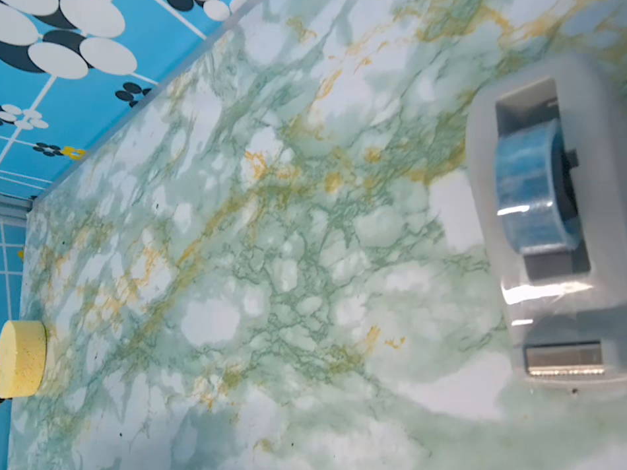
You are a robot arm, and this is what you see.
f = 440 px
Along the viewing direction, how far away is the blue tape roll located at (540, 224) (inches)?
about 5.9 in
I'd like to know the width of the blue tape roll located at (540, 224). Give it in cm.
about 2.3 cm
